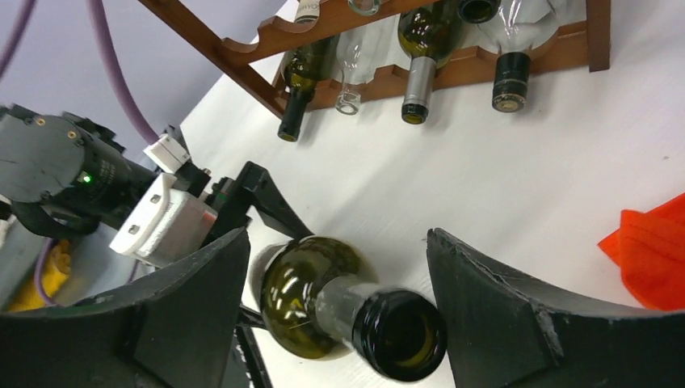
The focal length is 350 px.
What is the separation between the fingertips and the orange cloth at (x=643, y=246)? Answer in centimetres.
17.6 centimetres in a straight line.
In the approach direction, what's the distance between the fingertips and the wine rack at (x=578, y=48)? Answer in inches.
8.4 inches forward.
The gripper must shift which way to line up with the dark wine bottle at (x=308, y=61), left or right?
Should be left.
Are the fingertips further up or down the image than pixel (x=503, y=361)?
In the image, the fingertips appear further up.
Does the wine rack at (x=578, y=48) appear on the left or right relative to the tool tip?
Hmm, right.
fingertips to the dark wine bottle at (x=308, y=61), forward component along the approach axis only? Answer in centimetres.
Approx. 37.7 centimetres.
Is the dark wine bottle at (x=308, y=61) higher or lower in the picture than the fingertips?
The dark wine bottle at (x=308, y=61) is higher in the picture.
